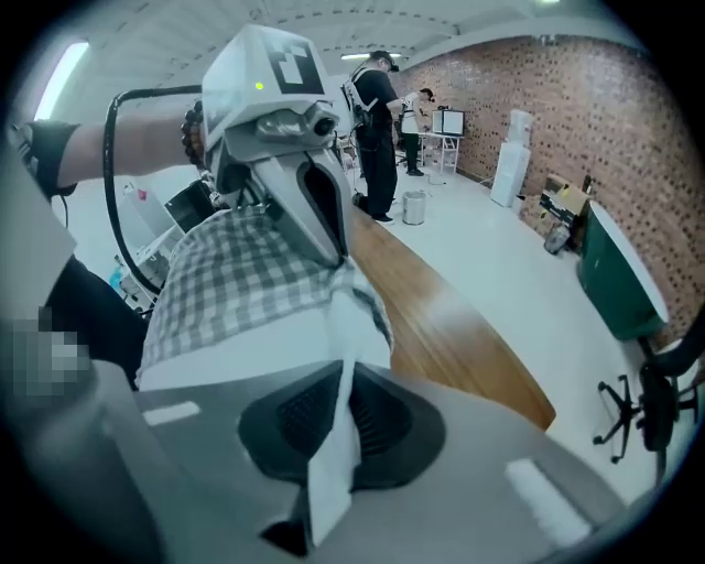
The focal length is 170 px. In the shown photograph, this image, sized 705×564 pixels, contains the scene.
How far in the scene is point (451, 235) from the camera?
153.1 cm

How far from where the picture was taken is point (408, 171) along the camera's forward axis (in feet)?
9.350

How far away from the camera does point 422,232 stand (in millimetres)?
1613

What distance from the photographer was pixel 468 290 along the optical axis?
1103mm

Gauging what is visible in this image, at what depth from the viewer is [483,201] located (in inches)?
74.01

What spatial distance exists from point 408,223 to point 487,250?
85.3 cm

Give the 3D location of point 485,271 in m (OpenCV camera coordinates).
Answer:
(1.105, -0.053, 1.180)

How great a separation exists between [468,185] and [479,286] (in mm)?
2183

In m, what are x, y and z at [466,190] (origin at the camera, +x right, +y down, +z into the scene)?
(1.784, -1.371, 2.144)

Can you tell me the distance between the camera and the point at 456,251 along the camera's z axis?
137.3 cm

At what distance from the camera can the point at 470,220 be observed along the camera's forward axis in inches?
64.24

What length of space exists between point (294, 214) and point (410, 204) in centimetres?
174.7

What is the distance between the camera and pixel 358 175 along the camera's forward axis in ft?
10.099

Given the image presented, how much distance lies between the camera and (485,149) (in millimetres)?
1867

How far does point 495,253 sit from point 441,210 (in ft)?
2.792

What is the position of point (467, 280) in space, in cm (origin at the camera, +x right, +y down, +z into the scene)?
(90.3, 1.9, 116.2)
